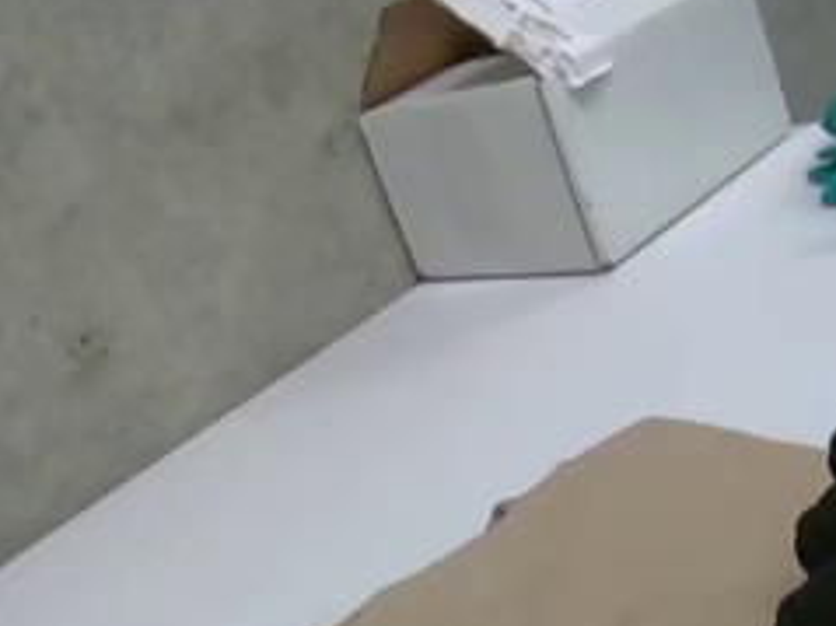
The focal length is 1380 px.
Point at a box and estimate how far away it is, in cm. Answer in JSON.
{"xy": [564, 96], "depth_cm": 73.0}
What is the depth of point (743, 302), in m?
0.630
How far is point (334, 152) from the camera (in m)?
0.833
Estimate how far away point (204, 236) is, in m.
0.771
